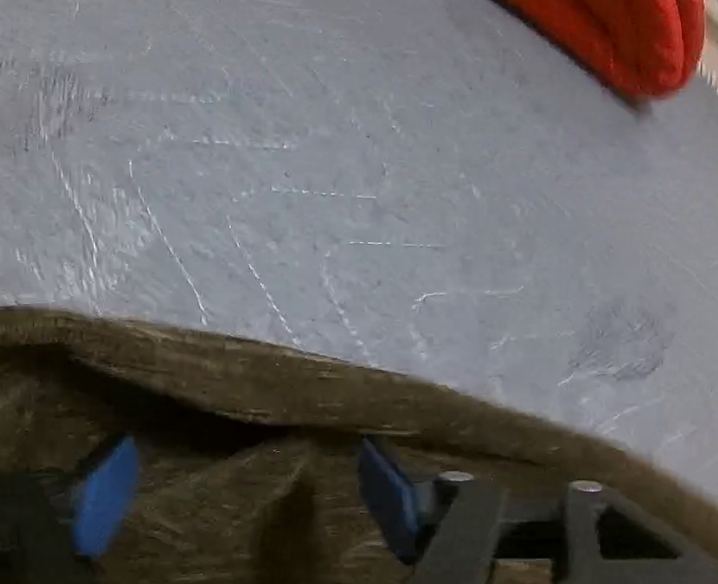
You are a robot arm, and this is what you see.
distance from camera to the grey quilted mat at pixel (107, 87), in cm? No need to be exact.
The grey quilted mat at pixel (107, 87) sits about 27 cm away.
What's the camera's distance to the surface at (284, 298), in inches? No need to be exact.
Its depth is about 10 in.
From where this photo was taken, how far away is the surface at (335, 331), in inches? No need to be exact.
About 11 in from the camera.
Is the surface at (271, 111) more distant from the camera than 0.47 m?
Nope
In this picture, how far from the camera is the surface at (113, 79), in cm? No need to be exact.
28 cm, roughly.
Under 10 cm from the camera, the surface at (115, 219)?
Nope
